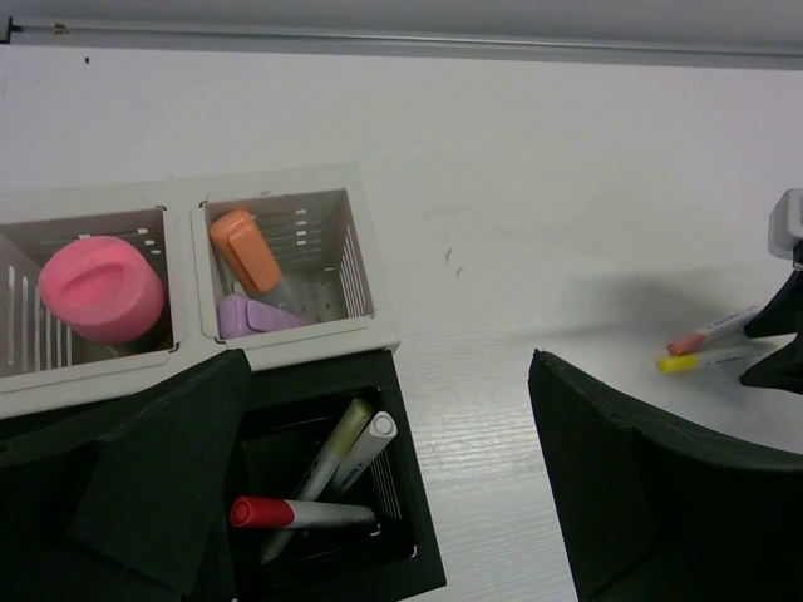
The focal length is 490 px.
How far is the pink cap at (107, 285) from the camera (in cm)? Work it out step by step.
Physical size ≈ 3.9 cm
Edge pixels: (69, 324), (139, 253)
Apparent size = sqrt((139 - 69)^2 + (324 - 253)^2) = 100 px
Depth = focal length * physical size / apparent size = 490 * 3.9 / 100 = 19.1 cm
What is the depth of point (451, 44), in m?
0.52
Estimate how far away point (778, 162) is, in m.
0.53
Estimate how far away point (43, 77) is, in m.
0.40
